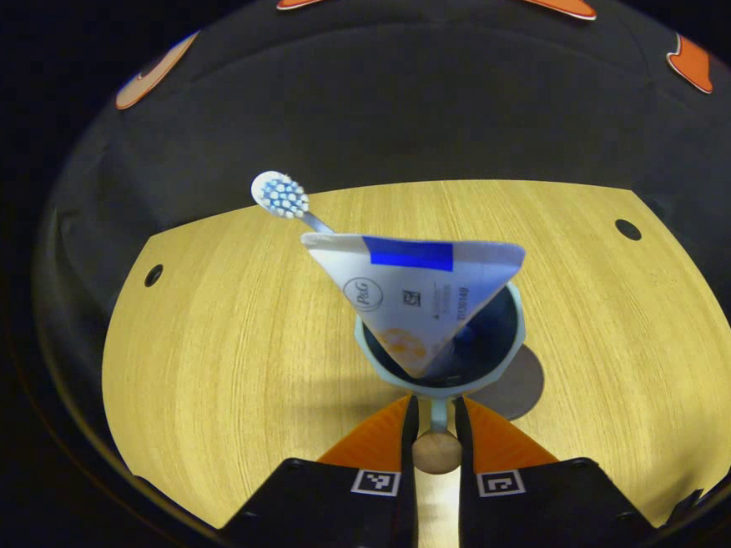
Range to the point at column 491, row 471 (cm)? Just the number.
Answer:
5.5
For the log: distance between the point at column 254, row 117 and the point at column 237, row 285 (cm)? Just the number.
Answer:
29.4
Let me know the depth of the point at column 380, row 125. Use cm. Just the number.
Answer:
35.2
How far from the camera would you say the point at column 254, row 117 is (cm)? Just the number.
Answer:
32.7
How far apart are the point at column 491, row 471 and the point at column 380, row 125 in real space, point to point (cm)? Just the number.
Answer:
44.5
